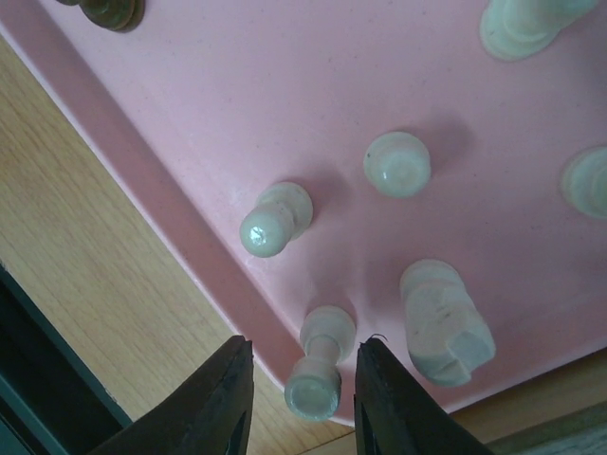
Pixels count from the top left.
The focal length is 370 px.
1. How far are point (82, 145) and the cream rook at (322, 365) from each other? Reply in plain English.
Best guess: 9.9 cm.
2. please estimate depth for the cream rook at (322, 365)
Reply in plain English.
Estimated at 8.6 cm.
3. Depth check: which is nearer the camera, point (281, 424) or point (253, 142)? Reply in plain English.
Point (253, 142), it seems.
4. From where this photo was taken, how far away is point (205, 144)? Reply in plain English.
The camera is 10.6 cm from point (205, 144).
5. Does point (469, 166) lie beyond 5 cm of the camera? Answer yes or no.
Yes
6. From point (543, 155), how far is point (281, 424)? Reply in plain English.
I'd say 11.6 cm.
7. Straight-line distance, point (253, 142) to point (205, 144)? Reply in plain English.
Estimated: 1.4 cm.
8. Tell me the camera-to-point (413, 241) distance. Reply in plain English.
Estimated at 10.1 cm.
